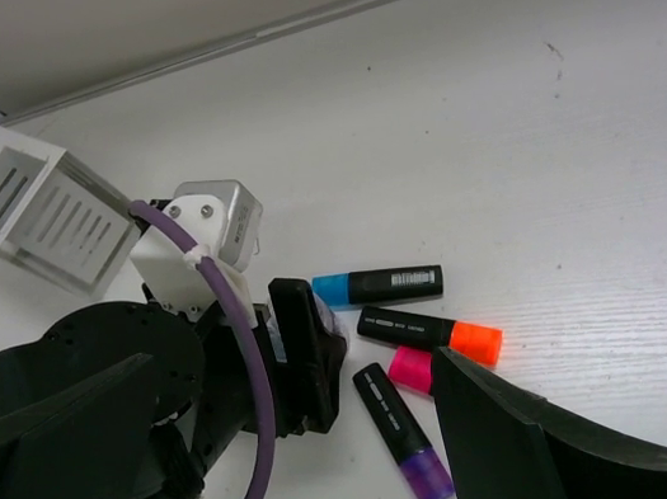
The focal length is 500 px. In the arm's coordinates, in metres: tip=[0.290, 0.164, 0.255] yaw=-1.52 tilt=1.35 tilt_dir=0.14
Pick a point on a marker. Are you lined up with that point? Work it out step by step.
Marker: pixel (408, 445)
Where the gripper would land if it went straight down: (433, 462)
Gap right in the picture ≈ -0.015 m
Gap up in the picture ≈ 0.013 m
Picture right, in the arm's axes = (cos(yaw), sin(yaw)) = (cos(-1.52), sin(-1.52)) = (0.051, -0.999)
Picture up, in the arm's axes = (-sin(yaw), cos(yaw)) = (0.999, 0.051)
Move = gap right × picture right + gap up × picture up = -0.015 × (0.051, -0.999) + 0.013 × (0.999, 0.051) = (0.012, 0.016) m
New position = tip + move = (0.290, 0.164) + (0.012, 0.016) = (0.302, 0.180) m
Distance to move = √(0.012² + 0.016²) = 0.02000 m
Lined up (within 0.02 m)? 0.02000 ≥ 0.02, so no
